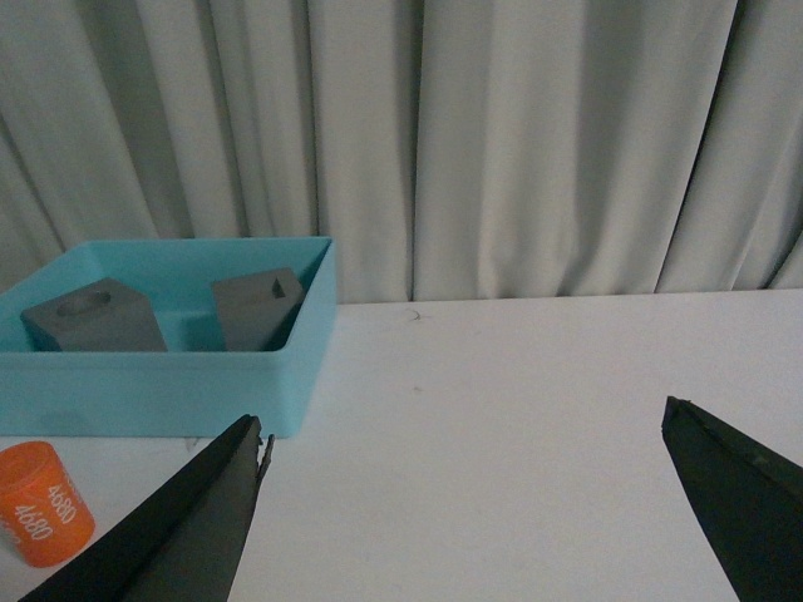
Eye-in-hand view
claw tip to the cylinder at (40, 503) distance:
35.3 cm.
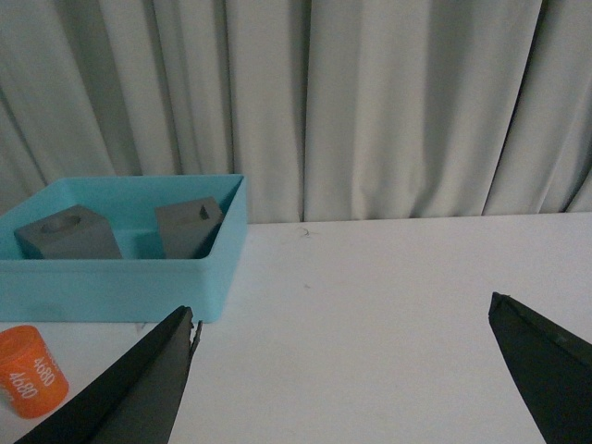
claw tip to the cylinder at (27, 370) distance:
35.2 cm.
